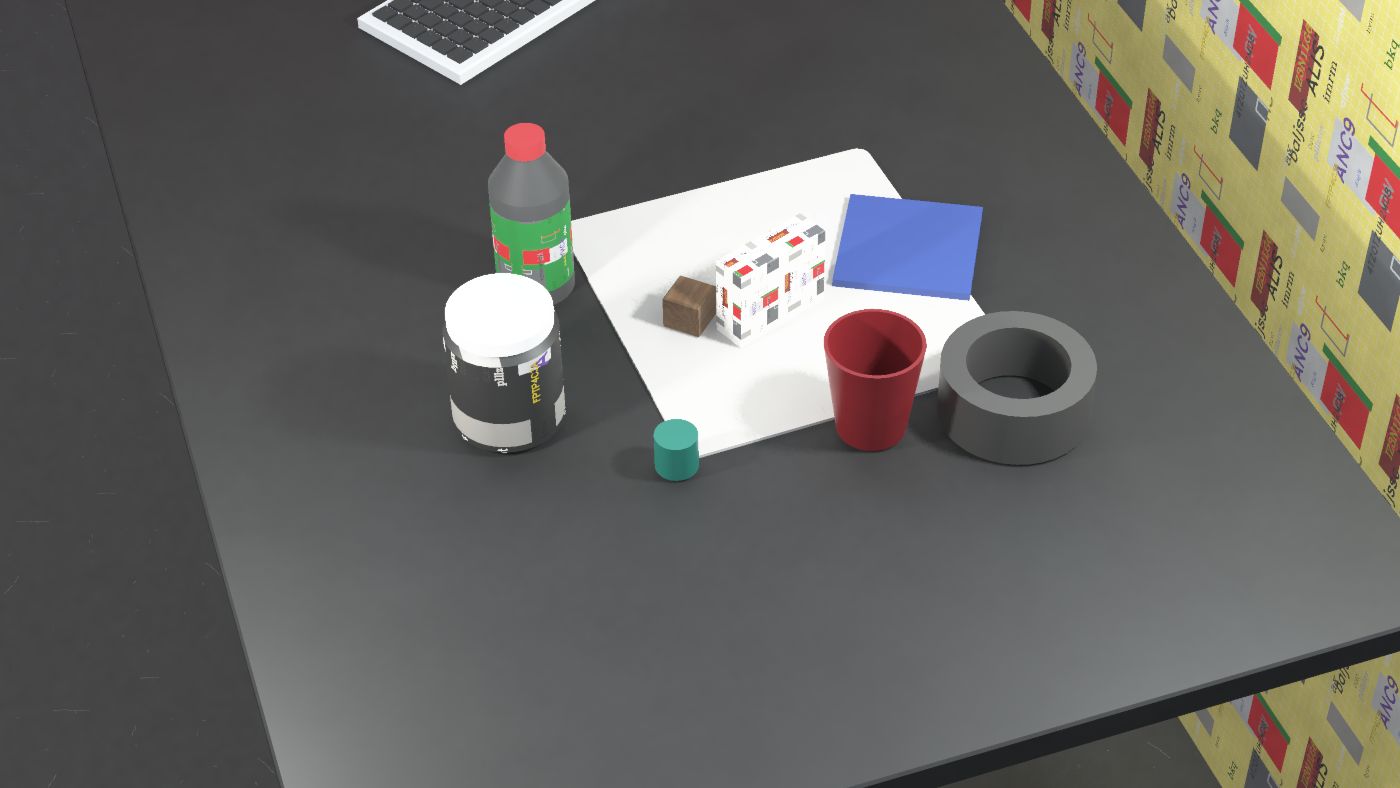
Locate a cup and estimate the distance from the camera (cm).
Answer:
(873, 375), 169.7 cm

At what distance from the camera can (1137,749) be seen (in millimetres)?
2624

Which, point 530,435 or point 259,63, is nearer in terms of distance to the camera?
point 530,435

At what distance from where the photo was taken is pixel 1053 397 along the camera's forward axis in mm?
1728

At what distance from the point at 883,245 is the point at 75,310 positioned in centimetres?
157.9

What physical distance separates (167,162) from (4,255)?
1.32m

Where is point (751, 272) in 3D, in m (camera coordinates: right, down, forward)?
(0.038, -0.090, 1.797)

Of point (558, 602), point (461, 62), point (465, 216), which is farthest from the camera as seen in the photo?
point (461, 62)

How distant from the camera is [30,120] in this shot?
3.47 metres

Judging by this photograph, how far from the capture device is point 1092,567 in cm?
167.8

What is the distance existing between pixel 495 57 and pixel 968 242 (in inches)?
18.42

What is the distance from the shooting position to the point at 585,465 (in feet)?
5.76

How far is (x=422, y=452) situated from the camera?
69.63 inches

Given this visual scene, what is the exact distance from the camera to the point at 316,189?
199.2 centimetres

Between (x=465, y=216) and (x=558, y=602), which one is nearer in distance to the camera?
(x=558, y=602)

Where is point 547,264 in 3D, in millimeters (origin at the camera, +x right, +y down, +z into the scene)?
(-117, -99, 1854)

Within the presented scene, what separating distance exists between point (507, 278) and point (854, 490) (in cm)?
29.1

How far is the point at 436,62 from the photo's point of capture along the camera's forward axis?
2.10 meters

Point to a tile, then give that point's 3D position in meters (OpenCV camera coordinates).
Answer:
[908, 247], at (0.164, -0.116, 1.913)
